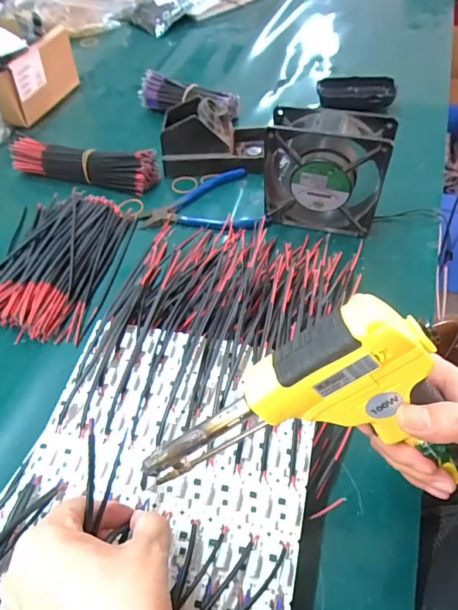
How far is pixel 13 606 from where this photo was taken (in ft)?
0.574

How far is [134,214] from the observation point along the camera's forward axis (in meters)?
0.525

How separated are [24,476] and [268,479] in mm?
171

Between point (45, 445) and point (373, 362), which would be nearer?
point (373, 362)

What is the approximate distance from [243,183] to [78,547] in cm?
46.6

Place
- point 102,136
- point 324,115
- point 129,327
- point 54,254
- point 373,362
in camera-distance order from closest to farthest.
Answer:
point 373,362 < point 129,327 < point 324,115 < point 54,254 < point 102,136

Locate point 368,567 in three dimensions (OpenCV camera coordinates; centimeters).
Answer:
(9.7, 18.2, 27.6)

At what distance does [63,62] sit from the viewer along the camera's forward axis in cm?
71.9

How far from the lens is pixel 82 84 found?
2.507 ft

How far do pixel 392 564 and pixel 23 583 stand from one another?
0.773ft

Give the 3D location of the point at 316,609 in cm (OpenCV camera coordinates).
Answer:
(5.8, 20.2, 26.1)

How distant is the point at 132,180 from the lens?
54.6 centimetres

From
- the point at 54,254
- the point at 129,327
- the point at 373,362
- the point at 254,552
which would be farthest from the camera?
the point at 54,254

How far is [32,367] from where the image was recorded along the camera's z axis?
396 millimetres

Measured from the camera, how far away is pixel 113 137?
0.669 meters

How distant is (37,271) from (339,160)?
32.5 cm

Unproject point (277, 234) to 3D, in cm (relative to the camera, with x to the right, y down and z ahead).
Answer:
(5.5, -7.9, 48.8)

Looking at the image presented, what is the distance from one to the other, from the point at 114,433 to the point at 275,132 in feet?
1.009

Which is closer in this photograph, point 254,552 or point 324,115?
point 254,552

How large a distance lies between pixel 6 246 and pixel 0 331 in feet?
0.439

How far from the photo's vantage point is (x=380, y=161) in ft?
1.315

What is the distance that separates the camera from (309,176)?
1.432 feet

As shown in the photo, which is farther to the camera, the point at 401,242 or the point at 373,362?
the point at 401,242
